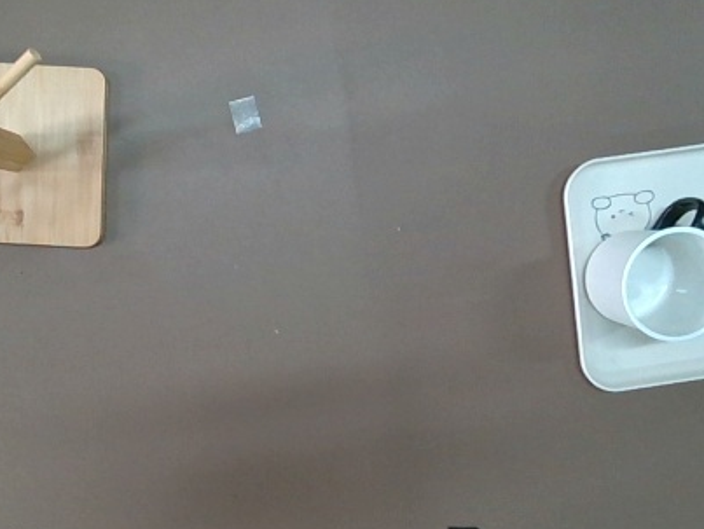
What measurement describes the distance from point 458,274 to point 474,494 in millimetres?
214

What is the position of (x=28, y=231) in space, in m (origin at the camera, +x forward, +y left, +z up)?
(0.591, 0.293, 0.030)

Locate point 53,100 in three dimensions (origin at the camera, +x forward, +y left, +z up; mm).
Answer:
(588, 267, 147)

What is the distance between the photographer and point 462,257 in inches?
25.30

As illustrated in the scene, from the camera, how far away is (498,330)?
65.0cm

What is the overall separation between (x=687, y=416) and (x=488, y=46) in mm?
401

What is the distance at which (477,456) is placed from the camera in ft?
2.145

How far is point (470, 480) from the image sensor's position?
654 millimetres

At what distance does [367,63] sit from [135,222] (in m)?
0.256

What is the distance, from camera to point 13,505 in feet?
1.998

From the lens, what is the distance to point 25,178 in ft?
1.929

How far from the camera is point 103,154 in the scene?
598 mm

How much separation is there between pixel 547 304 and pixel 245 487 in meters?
0.335

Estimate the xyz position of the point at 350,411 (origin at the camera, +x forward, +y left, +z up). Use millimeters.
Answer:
(639, 2, -139)

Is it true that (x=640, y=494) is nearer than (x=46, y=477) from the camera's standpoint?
No

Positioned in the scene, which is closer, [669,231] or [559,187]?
[669,231]

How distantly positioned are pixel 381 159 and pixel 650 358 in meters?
0.319

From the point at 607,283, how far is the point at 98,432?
489 millimetres

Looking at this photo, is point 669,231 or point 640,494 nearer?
point 669,231

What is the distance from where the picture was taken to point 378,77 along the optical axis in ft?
2.052

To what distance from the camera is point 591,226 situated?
2.140ft
